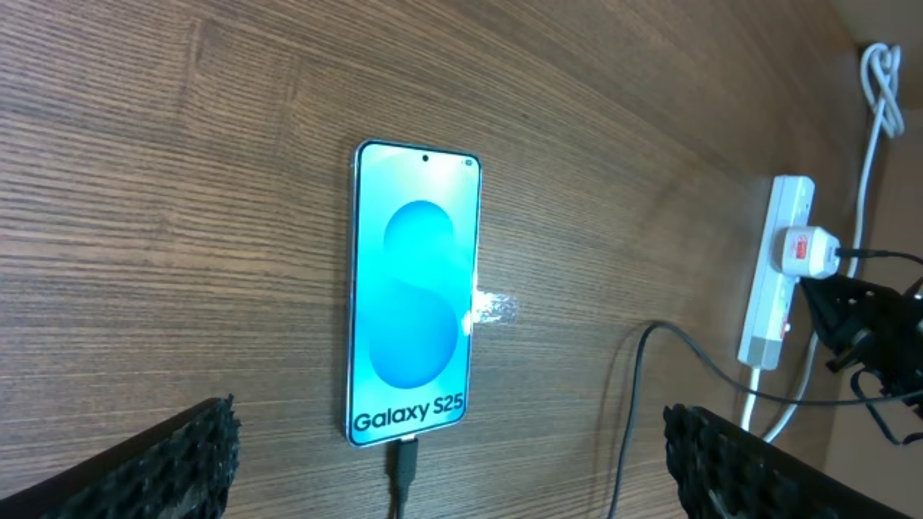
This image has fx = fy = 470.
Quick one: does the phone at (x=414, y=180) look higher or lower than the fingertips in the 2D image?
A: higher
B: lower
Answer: A: higher
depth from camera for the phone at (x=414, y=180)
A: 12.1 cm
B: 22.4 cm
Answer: B: 22.4 cm
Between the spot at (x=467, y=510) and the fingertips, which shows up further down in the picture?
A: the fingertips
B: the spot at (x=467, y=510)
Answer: B: the spot at (x=467, y=510)
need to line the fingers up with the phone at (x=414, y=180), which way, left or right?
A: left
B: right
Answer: A: left
